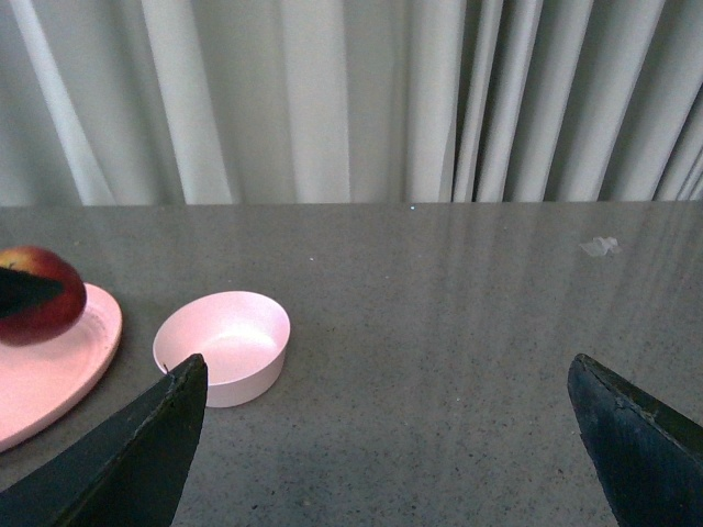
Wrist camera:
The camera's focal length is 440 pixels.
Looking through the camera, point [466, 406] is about 0.372 m away.
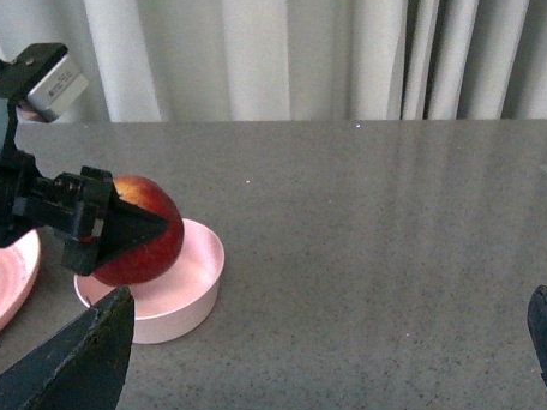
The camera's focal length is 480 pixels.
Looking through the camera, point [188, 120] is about 0.751 m away.
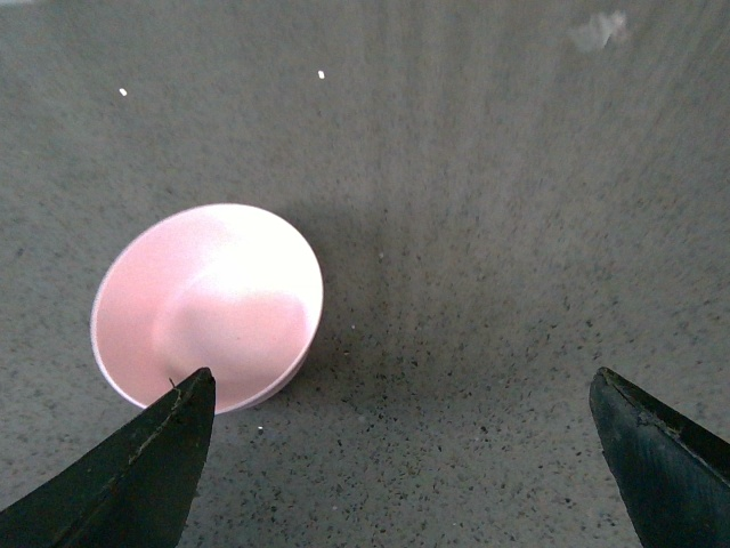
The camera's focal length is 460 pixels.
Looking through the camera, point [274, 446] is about 0.232 m away.
